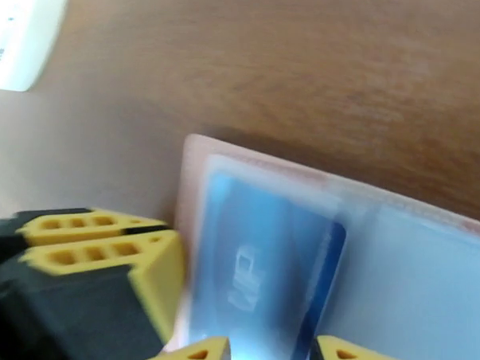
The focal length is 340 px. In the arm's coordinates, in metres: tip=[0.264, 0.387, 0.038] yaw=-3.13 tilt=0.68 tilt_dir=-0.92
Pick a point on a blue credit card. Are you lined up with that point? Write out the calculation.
Blue credit card: at (264, 275)
Spot straight below the gripper: (316, 316)
Offset right in the picture: about -0.020 m
Offset up in the picture: about 0.013 m
Picture right, in the arm's axes = (cos(yaw), sin(yaw)) = (cos(-3.13), sin(-3.13)) = (-1.000, -0.012)
Picture up, in the arm's axes = (-sin(yaw), cos(yaw)) = (0.012, -1.000)
Move = offset right * picture right + offset up * picture up = -0.020 * (-1.000, -0.012) + 0.013 * (0.012, -1.000) = (0.020, -0.013) m
Target = tip + move = (0.264, 0.387) + (0.020, -0.013) = (0.284, 0.374) m
Length of the move = sqrt(0.020^2 + (-0.013)^2) = 0.024 m
Lined up (within 0.02 m)? 0.024 >= 0.02, so no
